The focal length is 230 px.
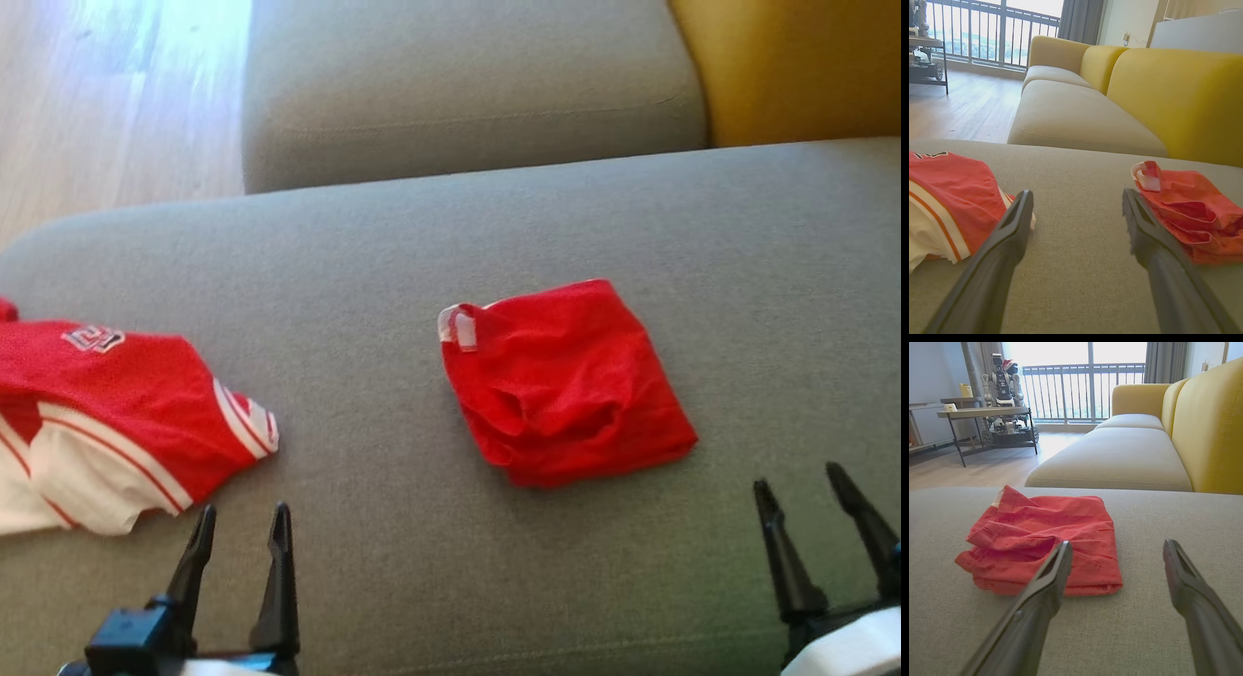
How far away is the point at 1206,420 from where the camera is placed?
1.980 ft

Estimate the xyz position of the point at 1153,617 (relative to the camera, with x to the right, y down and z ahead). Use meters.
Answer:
(0.074, 0.105, 0.211)

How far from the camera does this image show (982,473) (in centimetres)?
197.3

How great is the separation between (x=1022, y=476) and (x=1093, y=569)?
67.33 inches

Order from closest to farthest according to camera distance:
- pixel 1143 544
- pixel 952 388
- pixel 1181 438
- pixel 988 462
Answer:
pixel 1143 544 < pixel 1181 438 < pixel 988 462 < pixel 952 388

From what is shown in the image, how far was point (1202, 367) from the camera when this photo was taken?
1752mm

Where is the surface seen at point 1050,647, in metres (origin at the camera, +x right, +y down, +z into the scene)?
(-0.022, 0.120, 0.205)

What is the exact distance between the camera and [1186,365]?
8.186 feet

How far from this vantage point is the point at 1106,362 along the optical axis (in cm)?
315.9

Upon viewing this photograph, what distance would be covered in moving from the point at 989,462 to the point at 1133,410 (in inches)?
61.93

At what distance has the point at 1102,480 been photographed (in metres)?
0.72

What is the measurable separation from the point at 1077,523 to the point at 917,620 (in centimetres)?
18.8

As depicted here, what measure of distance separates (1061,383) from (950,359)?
137.8 cm

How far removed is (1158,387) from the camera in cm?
223.2

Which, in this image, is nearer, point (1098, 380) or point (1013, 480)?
point (1013, 480)

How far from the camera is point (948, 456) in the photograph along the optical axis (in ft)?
8.36

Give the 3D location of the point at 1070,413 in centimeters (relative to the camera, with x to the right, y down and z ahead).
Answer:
(-7.5, -146.9, 358.8)

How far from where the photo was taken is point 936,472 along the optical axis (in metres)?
2.06

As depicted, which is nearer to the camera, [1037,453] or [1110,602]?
[1110,602]

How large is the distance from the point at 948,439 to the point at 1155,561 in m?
2.84

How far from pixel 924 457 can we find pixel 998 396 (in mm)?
983

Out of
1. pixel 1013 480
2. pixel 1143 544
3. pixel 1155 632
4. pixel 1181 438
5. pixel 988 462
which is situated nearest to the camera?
pixel 1155 632

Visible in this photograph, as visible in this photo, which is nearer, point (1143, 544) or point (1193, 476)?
point (1143, 544)
